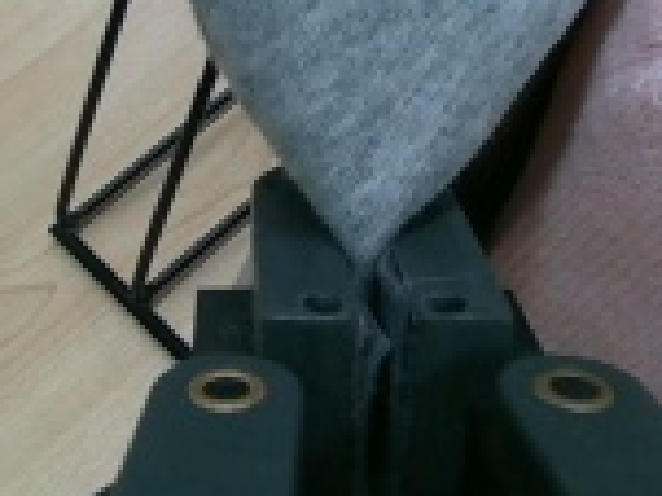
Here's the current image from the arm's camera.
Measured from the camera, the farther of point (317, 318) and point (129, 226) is point (129, 226).
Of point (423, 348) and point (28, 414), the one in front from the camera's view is point (423, 348).
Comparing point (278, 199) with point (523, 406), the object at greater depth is point (278, 199).
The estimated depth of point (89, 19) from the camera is twenty-eight centimetres.
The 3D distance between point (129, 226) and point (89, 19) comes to eight centimetres.
